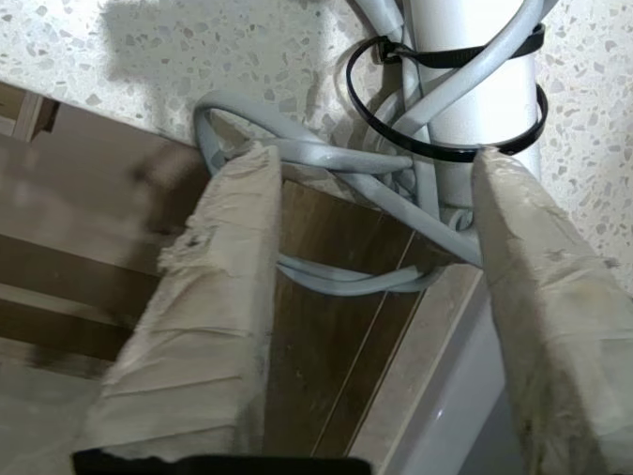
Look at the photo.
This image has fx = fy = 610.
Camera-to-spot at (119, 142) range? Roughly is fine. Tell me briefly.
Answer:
The depth of the spot at (119, 142) is 0.75 metres.
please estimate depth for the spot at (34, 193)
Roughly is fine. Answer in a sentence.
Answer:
The camera sees the spot at (34, 193) at a depth of 0.75 metres.
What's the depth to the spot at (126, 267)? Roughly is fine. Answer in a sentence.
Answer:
Relative to the camera, the spot at (126, 267) sits at a depth of 0.81 metres.
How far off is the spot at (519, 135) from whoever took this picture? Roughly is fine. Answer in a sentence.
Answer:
The camera is separated from the spot at (519, 135) by 0.18 metres.
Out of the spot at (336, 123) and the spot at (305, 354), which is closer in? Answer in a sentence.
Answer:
Out of the spot at (336, 123) and the spot at (305, 354), closest to the camera is the spot at (336, 123).
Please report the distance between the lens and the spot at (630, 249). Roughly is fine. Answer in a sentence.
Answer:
The distance between the lens and the spot at (630, 249) is 0.26 metres.
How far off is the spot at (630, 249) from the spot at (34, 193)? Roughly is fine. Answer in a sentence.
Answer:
Measured in 3D, the distance from the spot at (34, 193) to the spot at (630, 249) is 0.69 metres.
